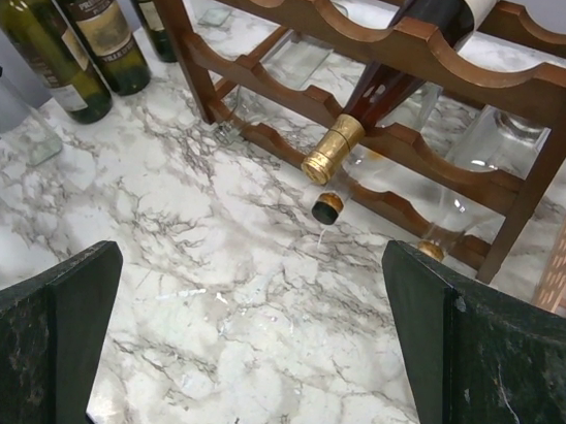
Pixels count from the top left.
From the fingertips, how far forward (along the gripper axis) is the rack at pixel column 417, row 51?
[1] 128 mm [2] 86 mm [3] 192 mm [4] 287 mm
[3] 192 mm
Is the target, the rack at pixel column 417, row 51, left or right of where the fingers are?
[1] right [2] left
[1] right
